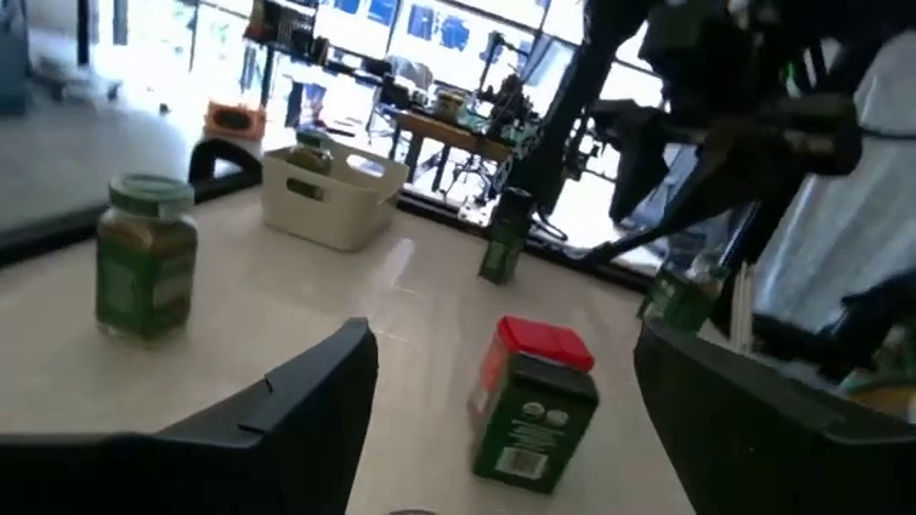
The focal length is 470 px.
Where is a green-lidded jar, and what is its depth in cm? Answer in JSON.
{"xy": [145, 258], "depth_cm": 32.5}
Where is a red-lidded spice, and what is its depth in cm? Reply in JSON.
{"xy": [537, 401], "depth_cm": 30.5}
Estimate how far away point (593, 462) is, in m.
0.397
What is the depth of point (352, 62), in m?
3.352
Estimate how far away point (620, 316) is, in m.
0.737
